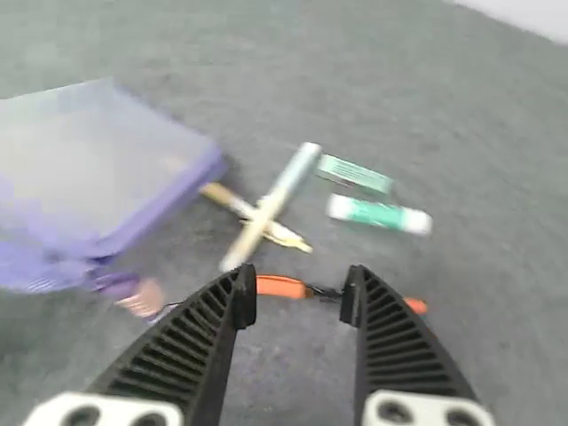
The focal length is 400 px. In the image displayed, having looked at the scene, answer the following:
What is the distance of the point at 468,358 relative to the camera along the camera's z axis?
315 millimetres

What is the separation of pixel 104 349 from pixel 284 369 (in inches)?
5.04

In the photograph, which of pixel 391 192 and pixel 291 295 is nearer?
pixel 291 295

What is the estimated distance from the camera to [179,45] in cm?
38.5

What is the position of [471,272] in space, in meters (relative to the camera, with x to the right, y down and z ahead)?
(0.153, 0.050, 0.342)

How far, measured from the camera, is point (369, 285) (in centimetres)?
12.0

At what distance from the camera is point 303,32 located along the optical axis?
16.30 inches

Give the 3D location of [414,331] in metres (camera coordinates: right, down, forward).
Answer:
(0.030, 0.029, 0.098)

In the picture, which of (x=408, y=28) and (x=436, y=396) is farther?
(x=408, y=28)

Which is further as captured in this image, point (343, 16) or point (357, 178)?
point (343, 16)

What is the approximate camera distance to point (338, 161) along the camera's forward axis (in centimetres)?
35.9

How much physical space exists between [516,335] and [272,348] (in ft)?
0.66

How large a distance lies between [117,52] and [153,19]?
53mm

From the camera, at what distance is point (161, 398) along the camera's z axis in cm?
7.2

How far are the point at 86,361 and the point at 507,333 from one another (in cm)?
32.1

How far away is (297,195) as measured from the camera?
34.6 cm

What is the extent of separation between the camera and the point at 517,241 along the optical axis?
14.14 inches

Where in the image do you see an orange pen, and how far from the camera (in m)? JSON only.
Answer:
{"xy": [280, 286], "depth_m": 0.307}
